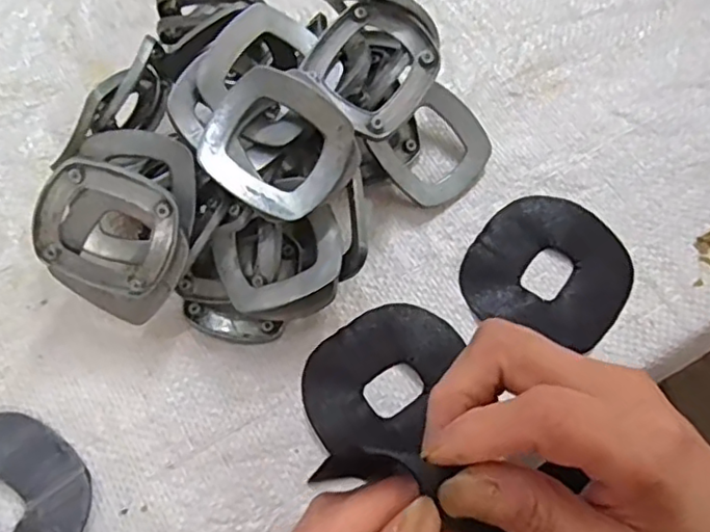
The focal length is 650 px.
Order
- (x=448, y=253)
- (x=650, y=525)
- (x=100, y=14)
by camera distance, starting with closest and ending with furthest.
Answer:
(x=650, y=525), (x=448, y=253), (x=100, y=14)

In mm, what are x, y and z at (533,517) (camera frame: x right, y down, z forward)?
(54, 76, 199)

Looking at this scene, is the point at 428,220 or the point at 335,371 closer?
the point at 335,371

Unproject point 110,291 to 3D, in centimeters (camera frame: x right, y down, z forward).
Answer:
(-11.5, 1.2, 29.8)

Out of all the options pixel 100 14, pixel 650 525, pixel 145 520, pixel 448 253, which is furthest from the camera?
pixel 100 14

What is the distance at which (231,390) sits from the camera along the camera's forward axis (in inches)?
12.34

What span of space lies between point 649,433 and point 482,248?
0.160 meters

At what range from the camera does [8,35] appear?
36.9 cm

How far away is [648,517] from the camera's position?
19.1cm

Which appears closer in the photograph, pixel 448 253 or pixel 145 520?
pixel 145 520

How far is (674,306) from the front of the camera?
33.5 centimetres

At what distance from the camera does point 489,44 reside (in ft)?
1.256

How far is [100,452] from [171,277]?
91 millimetres

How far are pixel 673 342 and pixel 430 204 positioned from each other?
13.7 cm

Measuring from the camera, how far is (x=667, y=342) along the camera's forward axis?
331mm

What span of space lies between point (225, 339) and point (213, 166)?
89 mm

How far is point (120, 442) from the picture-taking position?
0.304 m

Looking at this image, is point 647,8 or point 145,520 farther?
point 647,8

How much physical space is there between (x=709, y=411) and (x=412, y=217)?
90.3 cm

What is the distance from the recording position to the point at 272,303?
302 mm

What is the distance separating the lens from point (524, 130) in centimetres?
36.6

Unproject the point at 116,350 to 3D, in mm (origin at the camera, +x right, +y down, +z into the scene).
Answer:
(-119, 43, 318)

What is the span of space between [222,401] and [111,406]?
0.054 meters
